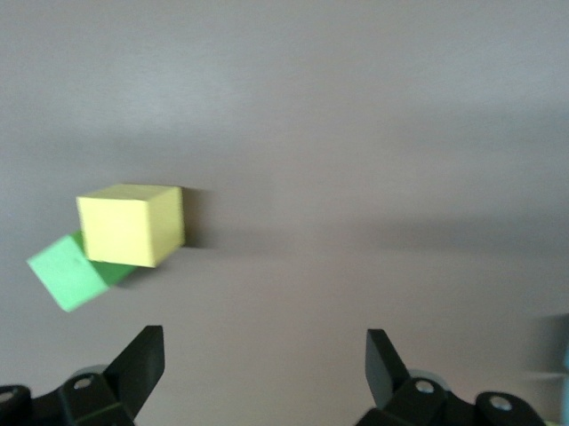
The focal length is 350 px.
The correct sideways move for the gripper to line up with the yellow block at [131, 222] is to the left.
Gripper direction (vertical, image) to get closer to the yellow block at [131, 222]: up.
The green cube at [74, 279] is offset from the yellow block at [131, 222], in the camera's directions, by 66 mm left, 53 mm down and 28 mm forward.
